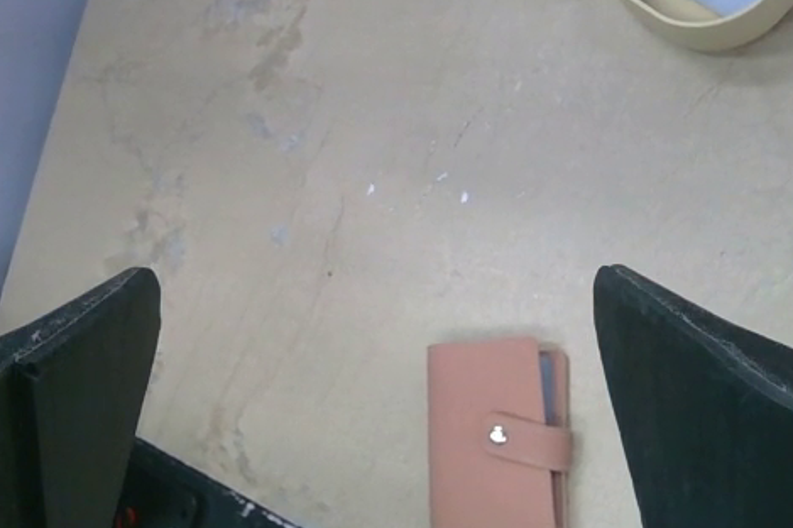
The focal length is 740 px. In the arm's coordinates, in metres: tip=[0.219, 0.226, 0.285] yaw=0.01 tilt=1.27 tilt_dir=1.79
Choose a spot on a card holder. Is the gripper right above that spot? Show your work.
Card holder: at (501, 439)
Where the gripper would land: (680, 375)
Gap right in the image ≈ -0.090 m
Gap up in the image ≈ -0.030 m
Image right, in the arm's axes = (cos(yaw), sin(yaw)) = (cos(0.01), sin(0.01)) = (1.000, 0.010)
Image up, in the arm's axes = (-sin(yaw), cos(yaw)) = (-0.010, 1.000)
Move = gap right × image right + gap up × image up = -0.090 × (1.000, 0.010) + (-0.030) × (-0.010, 1.000) = (-0.090, -0.031) m
New position = tip + move = (0.219, 0.226) + (-0.090, -0.031) = (0.129, 0.195) m
Distance to move = √((-0.090)² + (-0.031)²) = 0.095 m
Lined up (within 0.02 m)? 0.095 ≥ 0.02, so no
